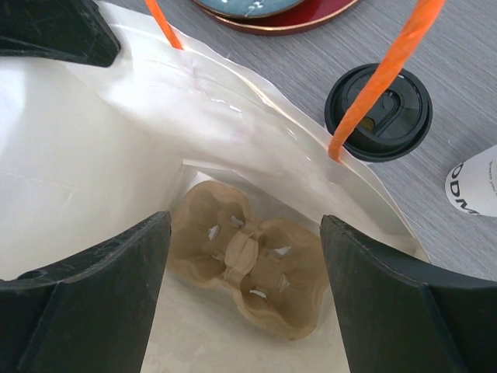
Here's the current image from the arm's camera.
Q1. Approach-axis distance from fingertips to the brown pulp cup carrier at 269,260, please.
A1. Around 3 inches to go.

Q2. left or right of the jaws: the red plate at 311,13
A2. The red plate at 311,13? right.

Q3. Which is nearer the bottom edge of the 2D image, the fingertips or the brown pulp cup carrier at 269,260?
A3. The brown pulp cup carrier at 269,260 is nearer the bottom of the 2D image than the fingertips.

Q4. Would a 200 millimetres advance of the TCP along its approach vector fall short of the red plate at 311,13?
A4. Yes.

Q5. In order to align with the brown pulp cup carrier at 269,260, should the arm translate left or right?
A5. For the brown pulp cup carrier at 269,260, it's right.

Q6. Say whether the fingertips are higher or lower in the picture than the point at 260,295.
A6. The fingertips are higher in the picture.

